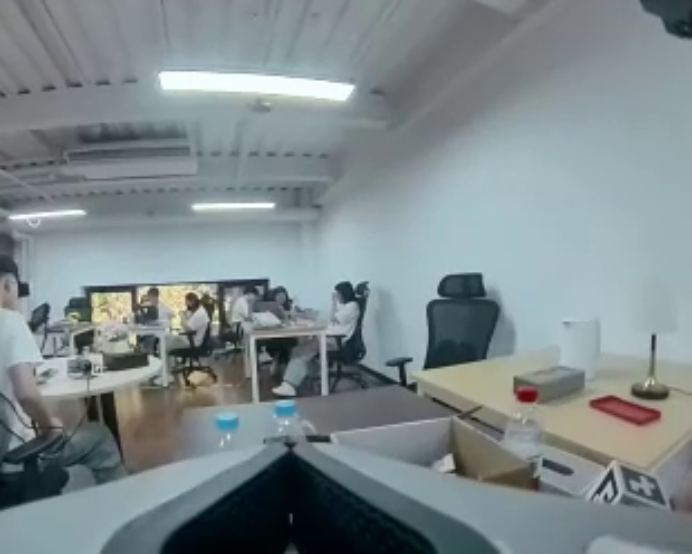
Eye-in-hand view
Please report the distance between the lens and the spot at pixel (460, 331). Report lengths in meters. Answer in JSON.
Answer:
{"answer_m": 2.19}
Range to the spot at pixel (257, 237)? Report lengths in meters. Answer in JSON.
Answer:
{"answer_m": 4.99}
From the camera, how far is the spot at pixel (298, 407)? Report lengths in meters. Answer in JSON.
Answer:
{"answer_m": 1.06}
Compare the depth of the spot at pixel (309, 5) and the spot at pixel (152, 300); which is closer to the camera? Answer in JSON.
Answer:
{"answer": "spot at pixel (309, 5)"}
